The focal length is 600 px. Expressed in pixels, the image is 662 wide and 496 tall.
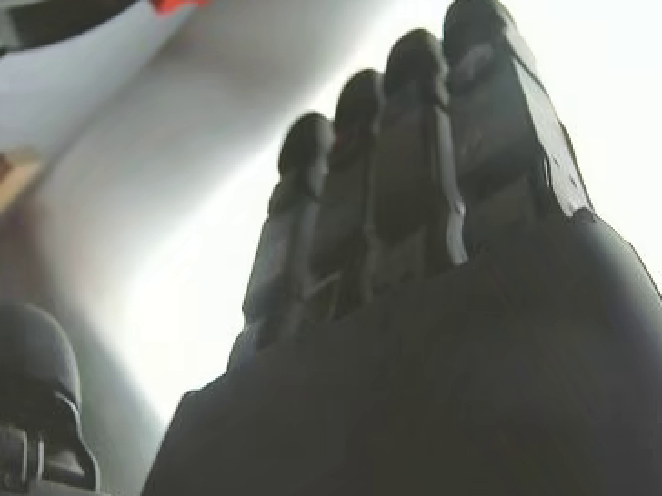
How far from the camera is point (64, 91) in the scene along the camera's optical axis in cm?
39.7

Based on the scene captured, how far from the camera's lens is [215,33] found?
0.442 m

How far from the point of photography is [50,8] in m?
0.288

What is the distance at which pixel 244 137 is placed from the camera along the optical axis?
0.470m

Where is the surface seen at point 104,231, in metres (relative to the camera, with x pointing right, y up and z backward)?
(-0.203, 0.015, -0.527)

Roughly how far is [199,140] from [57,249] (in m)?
0.184

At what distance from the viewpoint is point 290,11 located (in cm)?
42.9

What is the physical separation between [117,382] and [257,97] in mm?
326

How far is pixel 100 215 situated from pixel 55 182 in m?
0.049

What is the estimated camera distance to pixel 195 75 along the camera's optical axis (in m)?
0.456

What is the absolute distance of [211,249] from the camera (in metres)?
0.518

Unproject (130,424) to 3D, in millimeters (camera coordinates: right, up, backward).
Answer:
(-206, -181, -612)

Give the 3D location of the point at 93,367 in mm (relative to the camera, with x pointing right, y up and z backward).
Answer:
(-236, -119, -590)

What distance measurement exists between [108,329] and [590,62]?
0.468 metres

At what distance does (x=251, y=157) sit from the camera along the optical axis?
47.5 cm

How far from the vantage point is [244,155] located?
18.74 inches
